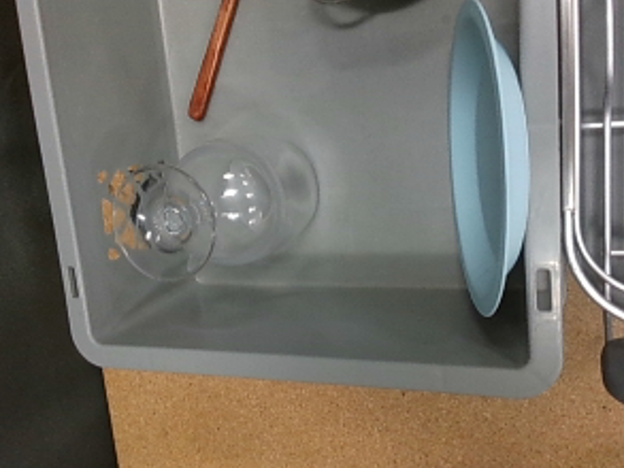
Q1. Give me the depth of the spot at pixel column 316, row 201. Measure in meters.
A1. 0.467

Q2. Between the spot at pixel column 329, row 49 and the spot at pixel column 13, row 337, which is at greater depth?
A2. spot at pixel column 13, row 337

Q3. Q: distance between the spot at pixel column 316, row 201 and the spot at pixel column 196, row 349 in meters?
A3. 0.139

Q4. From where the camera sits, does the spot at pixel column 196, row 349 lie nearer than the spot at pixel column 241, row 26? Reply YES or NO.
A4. YES

